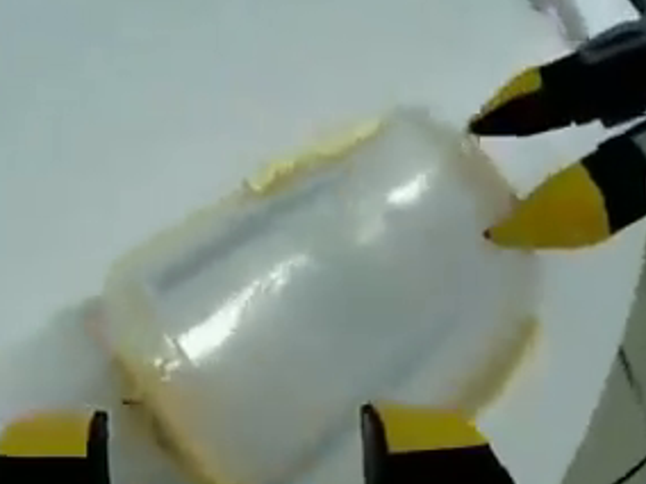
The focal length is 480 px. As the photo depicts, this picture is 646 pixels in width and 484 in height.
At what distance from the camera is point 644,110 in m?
0.186

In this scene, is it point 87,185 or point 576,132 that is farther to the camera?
point 576,132

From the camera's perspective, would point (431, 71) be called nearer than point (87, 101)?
No

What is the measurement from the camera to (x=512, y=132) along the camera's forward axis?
0.223 m

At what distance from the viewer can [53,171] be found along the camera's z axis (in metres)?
0.188

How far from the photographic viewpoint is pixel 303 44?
0.301 metres

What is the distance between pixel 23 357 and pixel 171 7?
21.6 cm

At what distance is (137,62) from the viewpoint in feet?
0.757

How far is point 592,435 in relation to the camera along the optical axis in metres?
1.570

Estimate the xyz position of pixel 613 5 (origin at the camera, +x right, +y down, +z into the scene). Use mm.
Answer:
(790, -569, 981)

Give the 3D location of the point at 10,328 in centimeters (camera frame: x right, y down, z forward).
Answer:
(-11.9, 3.7, 15.7)

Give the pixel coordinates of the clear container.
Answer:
[317, 312]

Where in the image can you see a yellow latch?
(294, 160)

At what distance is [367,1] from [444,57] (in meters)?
0.082

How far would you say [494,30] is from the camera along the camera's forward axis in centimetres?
47.0

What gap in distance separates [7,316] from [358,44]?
0.287 meters

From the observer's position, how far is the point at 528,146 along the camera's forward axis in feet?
1.323

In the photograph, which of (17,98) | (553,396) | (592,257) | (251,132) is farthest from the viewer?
(592,257)
